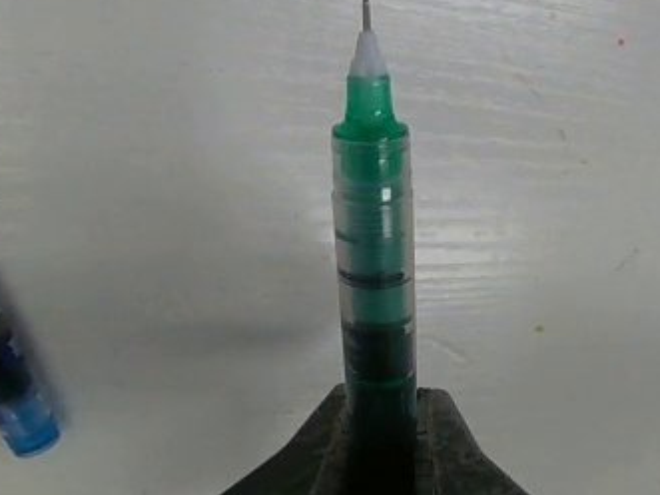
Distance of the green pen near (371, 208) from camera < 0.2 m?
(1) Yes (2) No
1
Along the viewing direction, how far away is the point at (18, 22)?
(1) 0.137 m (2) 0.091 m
1
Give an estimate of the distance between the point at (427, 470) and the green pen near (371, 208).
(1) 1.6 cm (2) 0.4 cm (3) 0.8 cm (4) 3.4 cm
4
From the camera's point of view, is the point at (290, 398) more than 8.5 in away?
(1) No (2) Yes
1
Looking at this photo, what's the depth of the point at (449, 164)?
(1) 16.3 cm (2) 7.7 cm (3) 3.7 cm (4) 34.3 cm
1
